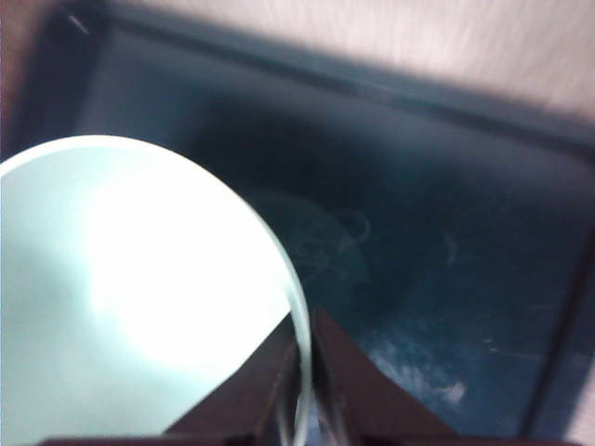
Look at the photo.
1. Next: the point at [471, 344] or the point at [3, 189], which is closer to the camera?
the point at [3, 189]
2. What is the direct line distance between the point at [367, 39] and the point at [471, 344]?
roughly 12.9 cm
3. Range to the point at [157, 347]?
roughly 16.4 cm
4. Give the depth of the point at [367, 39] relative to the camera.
roughly 17.5 cm
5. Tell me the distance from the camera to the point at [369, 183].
roughly 17.1 cm
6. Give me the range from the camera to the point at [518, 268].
roughly 15.7 cm
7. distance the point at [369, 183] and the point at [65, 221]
roughly 11.4 cm
